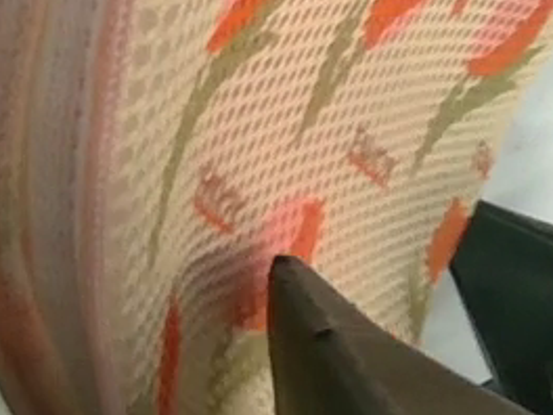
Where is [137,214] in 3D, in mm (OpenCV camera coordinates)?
(-16, 1, 102)

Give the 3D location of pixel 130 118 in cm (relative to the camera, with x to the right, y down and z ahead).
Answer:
(-1.5, -0.9, 9.2)

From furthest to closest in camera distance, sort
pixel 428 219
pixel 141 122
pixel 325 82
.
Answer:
pixel 428 219
pixel 325 82
pixel 141 122

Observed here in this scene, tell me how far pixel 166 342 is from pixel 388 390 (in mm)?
41

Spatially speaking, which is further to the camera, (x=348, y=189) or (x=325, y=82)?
(x=348, y=189)

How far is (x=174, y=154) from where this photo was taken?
0.355 ft

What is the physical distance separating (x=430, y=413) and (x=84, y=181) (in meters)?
0.040

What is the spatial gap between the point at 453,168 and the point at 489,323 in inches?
2.92

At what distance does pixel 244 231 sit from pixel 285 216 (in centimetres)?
1.5

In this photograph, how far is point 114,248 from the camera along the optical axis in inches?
3.88

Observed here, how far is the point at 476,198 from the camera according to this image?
23.0cm

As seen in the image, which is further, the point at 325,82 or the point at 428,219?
the point at 428,219

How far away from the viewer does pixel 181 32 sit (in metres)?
0.098

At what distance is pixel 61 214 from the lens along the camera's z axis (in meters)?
0.094

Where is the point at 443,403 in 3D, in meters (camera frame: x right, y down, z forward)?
(0.015, 0.018, 0.088)

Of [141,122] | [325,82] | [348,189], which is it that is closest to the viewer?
[141,122]

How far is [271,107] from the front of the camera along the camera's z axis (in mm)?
131

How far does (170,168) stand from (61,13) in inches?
1.08

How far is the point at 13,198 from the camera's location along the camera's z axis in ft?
0.310

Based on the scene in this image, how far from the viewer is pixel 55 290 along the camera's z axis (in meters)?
0.100

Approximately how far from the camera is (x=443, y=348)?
37.0 centimetres
